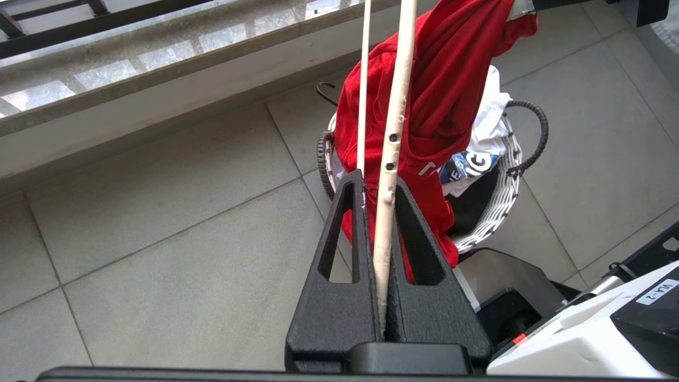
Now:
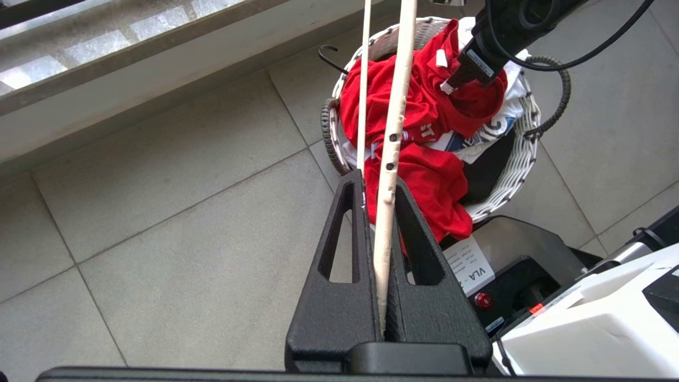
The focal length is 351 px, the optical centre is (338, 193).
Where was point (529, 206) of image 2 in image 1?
[512, 240]
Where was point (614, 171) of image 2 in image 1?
[593, 209]
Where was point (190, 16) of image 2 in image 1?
[197, 50]
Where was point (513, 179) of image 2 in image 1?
[497, 212]
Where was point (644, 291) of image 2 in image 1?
[611, 316]
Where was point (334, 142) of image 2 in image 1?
[328, 172]
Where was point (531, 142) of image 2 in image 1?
[514, 179]
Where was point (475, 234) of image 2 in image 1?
[461, 266]
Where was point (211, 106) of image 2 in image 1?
[210, 134]
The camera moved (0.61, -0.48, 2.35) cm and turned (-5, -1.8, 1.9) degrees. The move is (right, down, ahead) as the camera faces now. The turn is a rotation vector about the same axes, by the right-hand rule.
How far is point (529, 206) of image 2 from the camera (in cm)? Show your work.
Match in image 1: (512, 240)
Lens distortion: small
Without the rotation = (512, 240) rotated by (5, 1.8, -1.9) degrees = (526, 204)
Disparity in x = 526 - 529 = -3 px, too small to triangulate
Estimated depth ≈ 97.5 cm
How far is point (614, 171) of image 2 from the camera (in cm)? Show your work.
Match in image 1: (593, 209)
Lens distortion: small
Without the rotation = (593, 209) rotated by (5, 1.8, -1.9) degrees = (610, 170)
Disparity in x = 610 - 614 = -4 px, too small to triangulate
Estimated depth ≈ 103.4 cm
